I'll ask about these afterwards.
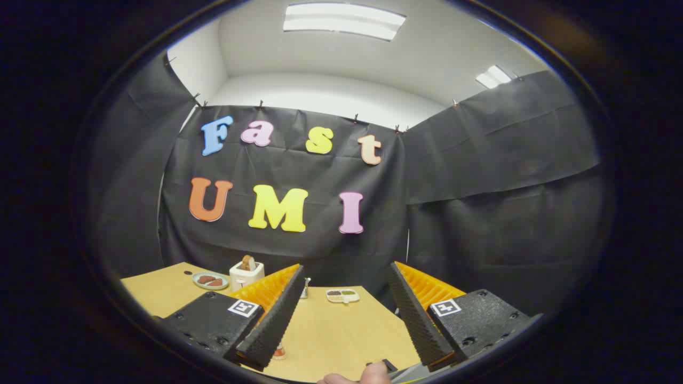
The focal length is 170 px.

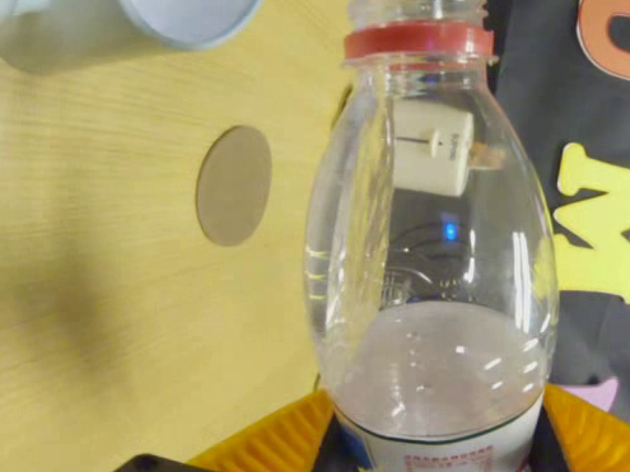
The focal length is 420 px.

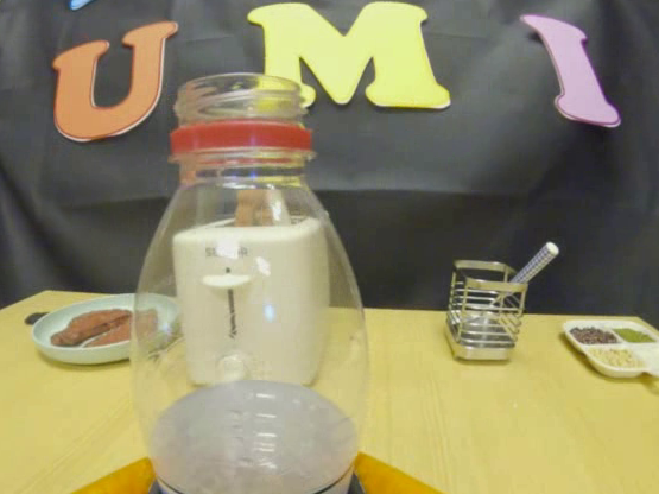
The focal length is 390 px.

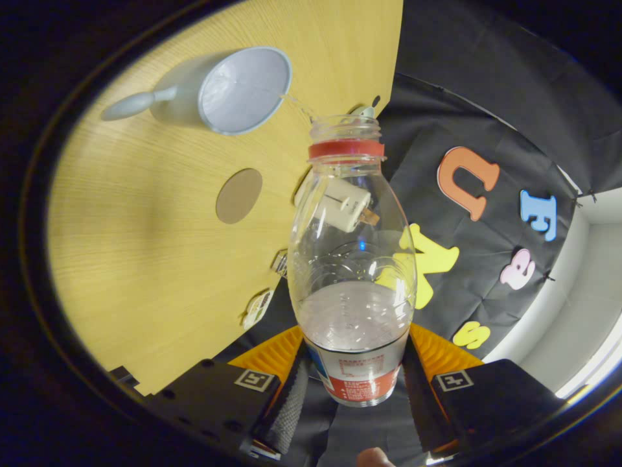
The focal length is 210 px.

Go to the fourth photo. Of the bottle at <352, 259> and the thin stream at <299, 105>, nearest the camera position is the bottle.
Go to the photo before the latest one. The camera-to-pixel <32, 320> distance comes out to 47.3 cm.
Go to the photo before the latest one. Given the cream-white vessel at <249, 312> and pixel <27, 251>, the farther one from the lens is pixel <27, 251>.
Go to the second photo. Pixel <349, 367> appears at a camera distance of 9.5 cm.
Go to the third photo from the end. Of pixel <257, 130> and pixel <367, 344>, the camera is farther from pixel <257, 130>.
